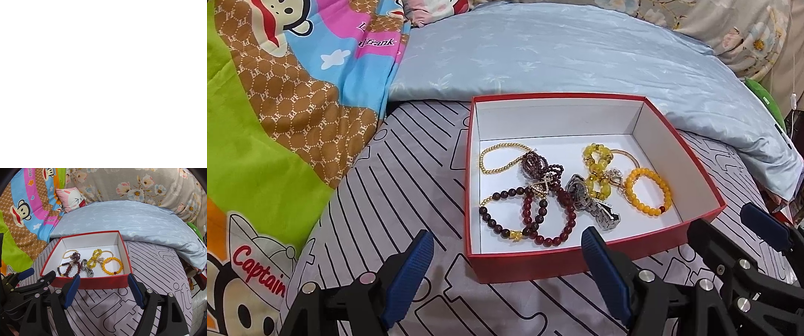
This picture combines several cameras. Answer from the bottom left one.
dist the surface at [39, 230] to the surface at [165, 236]: 71.9 cm
camera-nearest of the surface at [39, 230] and the surface at [46, 280]: The surface at [46, 280]
depth order the surface at [165, 236] vs the surface at [114, 291] - farther: The surface at [165, 236]
closest between the surface at [111, 188] and the surface at [132, 216]: The surface at [132, 216]
distance from camera to the surface at [135, 289]: 8.0 cm
distance the surface at [132, 216] to the surface at [46, 280]: 54.9 cm
